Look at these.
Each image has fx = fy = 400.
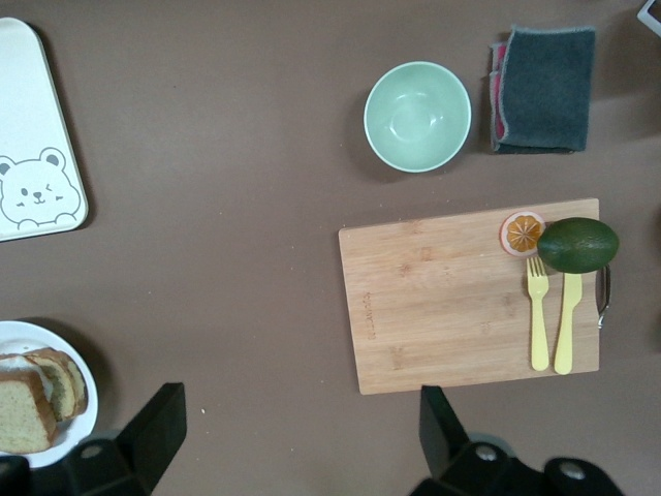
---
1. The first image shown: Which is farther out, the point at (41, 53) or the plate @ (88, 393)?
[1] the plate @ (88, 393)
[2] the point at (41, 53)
[1] the plate @ (88, 393)
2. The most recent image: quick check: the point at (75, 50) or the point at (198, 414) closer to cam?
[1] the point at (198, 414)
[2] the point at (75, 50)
[2] the point at (75, 50)
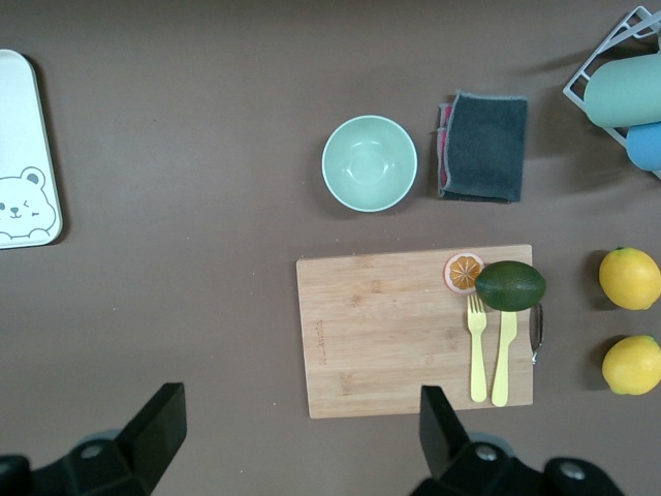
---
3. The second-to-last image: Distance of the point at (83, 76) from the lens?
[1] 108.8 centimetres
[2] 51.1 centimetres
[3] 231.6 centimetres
[2] 51.1 centimetres
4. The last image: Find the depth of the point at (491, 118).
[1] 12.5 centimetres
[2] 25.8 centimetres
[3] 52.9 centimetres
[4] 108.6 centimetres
[3] 52.9 centimetres
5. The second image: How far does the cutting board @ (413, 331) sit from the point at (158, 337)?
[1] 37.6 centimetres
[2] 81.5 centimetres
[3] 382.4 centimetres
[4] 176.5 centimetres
[1] 37.6 centimetres
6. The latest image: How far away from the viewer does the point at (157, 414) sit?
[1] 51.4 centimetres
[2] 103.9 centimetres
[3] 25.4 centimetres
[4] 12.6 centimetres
[4] 12.6 centimetres
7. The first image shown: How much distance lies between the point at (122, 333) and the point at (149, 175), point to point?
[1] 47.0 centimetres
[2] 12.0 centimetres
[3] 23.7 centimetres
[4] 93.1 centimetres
[3] 23.7 centimetres
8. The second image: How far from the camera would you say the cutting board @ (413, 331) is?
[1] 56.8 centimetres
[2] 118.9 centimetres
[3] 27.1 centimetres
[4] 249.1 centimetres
[1] 56.8 centimetres
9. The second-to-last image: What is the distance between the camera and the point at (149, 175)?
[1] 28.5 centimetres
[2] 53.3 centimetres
[2] 53.3 centimetres
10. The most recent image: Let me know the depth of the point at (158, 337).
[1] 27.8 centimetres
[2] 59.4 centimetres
[2] 59.4 centimetres
